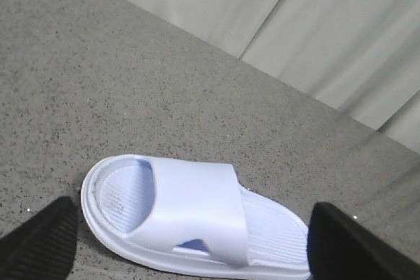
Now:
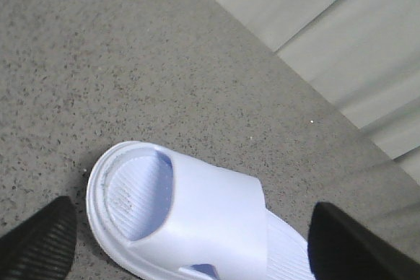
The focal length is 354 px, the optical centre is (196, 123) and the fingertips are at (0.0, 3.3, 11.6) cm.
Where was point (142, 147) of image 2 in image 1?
[123, 158]
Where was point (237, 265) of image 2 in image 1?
[222, 234]
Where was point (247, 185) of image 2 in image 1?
[220, 170]
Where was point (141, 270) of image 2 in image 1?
[142, 257]
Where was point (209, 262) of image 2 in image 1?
[197, 237]
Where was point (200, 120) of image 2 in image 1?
[177, 130]
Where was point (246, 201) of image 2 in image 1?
[220, 183]
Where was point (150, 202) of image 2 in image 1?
[139, 202]
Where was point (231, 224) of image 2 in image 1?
[210, 203]
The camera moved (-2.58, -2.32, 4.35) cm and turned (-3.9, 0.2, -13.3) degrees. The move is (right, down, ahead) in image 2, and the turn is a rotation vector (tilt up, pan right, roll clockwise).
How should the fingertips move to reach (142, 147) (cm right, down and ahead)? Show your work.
Match in image 1: (123, 158)
Lens distortion: small
Without the rotation = (123, 158) rotated by (3.9, -0.2, 13.3) degrees = (119, 116)
Shift in y = 116 - 147 = -31 px
Pixels from centre = 116 - 123 = -7 px
Depth = (focal length × move down - pixels from centre × move ahead) / shift = (354 × (-2.32) - (-7) × 4.35) / (-31) = (-821.28 - (-30.45)) / (-31) = -790.83 / (-31) = 25.5 cm
Right of the camera = (x - centre x) × depth / focal length = (142 - 196) × 25.5 / 354 = -3.9 cm
Down from the camera = (y - centre y) × depth / focal length = (147 - 123) × 25.5 / 354 = 1.7 cm
Offset = (right, down, depth) - fingertips = (-3.9, 1.7, 25.5) - (0.0, 3.3, 11.6) = (-3.9, -1.6, 13.9) cm
Would the fingertips close on that exact spot? no
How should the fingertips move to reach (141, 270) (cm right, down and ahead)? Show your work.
Match in image 1: (142, 257)
Lens distortion: small
Without the rotation = (142, 257) rotated by (3.9, -0.2, 13.3) degrees = (116, 215)
Shift in y = 215 - 270 = -55 px
Pixels from centre = 215 - 123 = 92 px
Depth = (focal length × move down - pixels from centre × move ahead) / shift = (354 × (-2.32) - 92 × 4.35) / (-55) = (-821.28 - 400.2) / (-55) = -1221.48 / (-55) = 22.2 cm
Right of the camera = (x - centre x) × depth / focal length = (141 - 196) × 22.2 / 354 = -3.4 cm
Down from the camera = (y - centre y) × depth / focal length = (270 - 123) × 22.2 / 354 = 9.2 cm
Offset = (right, down, depth) - fingertips = (-3.4, 9.2, 22.2) - (0.0, 3.3, 11.6) = (-3.4, 5.9, 10.6) cm
Would the fingertips close on that exact spot? no
